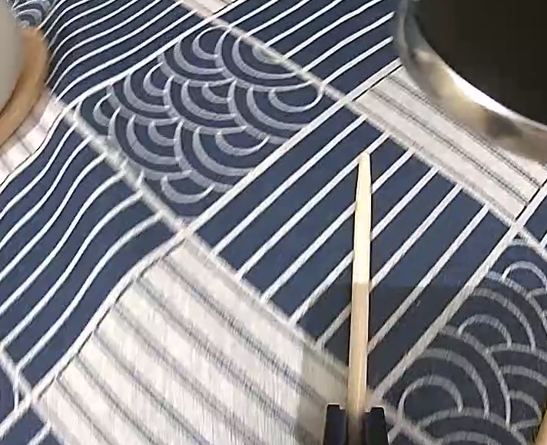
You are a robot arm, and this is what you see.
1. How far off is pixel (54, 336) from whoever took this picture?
Maybe 135 mm.
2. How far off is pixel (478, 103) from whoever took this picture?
Maybe 154 mm.
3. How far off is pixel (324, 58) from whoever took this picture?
Maybe 176 mm.
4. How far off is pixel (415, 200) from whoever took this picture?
Maybe 147 mm.
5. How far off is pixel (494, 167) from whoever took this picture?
Maybe 151 mm.
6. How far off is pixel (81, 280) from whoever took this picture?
Maybe 143 mm.
